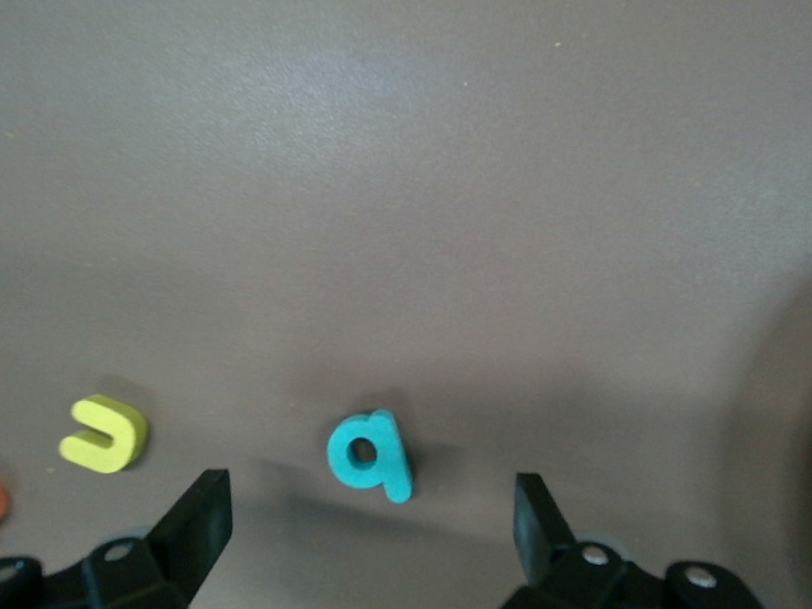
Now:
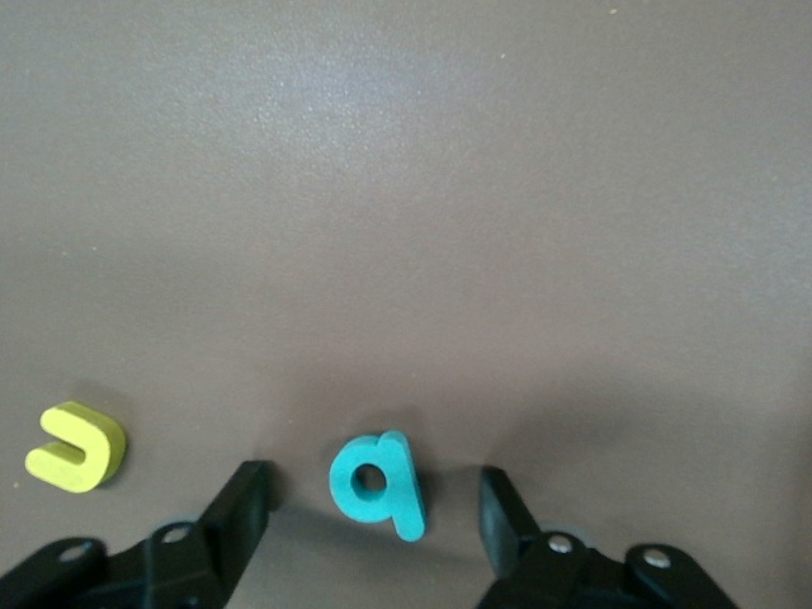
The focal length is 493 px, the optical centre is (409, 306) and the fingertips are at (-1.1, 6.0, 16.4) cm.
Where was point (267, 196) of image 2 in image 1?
[265, 209]
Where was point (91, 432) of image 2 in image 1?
[118, 420]
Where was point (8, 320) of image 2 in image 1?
[38, 323]
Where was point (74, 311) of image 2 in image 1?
[97, 314]
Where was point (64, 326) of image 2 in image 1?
[89, 328]
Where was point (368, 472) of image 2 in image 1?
[361, 445]
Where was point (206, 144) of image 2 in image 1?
[209, 165]
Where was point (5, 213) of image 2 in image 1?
[32, 230]
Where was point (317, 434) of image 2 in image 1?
[316, 414]
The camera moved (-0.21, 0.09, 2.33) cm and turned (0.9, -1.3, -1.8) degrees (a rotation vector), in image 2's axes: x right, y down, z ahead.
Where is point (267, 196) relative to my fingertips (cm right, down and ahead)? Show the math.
Same point in image 1: (265, 209)
Lens distortion: small
Corrected for the turn = (265, 209) rotated by (-0.9, 1.3, 1.8) degrees = (280, 213)
Disparity in y = 213 - 196 = 17 px
Pixels from centre = 213 - 306 = -93 px
Depth = (focal length * move down - pixels from centre * move ahead) / disparity = (493 * 0.09 - (-93) * 2.33) / 17 = (44.37 - (-216.69)) / 17 = 261.06 / 17 = 15.4 cm
Right of the camera = (x - centre x) * depth / focal length = (267 - 409) * 15.4 / 493 = -4.4 cm
Down from the camera = (y - centre y) * depth / focal length = (196 - 306) * 15.4 / 493 = -3.4 cm
Offset = (right, down, depth) - fingertips = (-4.4, -3.4, 15.4) - (-1.1, 6.0, 16.4) = (-3.3, -9.4, -1.0) cm
Between the fingers? no
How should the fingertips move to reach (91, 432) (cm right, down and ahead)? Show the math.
Same point in image 1: (118, 420)
Lens distortion: small
Corrected for the turn = (118, 420) rotated by (-0.9, 1.3, 1.8) degrees = (128, 418)
Disparity in x = 128 - 91 = 37 px
Pixels from centre = 128 - 409 = -281 px
Depth = (focal length * move right - pixels from centre * move ahead) / disparity = (493 * (-0.21) - (-281) * 2.33) / 37 = (-103.53 - (-654.73)) / 37 = 551.2 / 37 = 14.9 cm
Right of the camera = (x - centre x) * depth / focal length = (91 - 409) * 14.9 / 493 = -9.6 cm
Down from the camera = (y - centre y) * depth / focal length = (432 - 306) * 14.9 / 493 = 3.8 cm
Offset = (right, down, depth) - fingertips = (-9.6, 3.8, 14.9) - (-1.1, 6.0, 16.4) = (-8.5, -2.2, -1.5) cm
Between the fingers? no
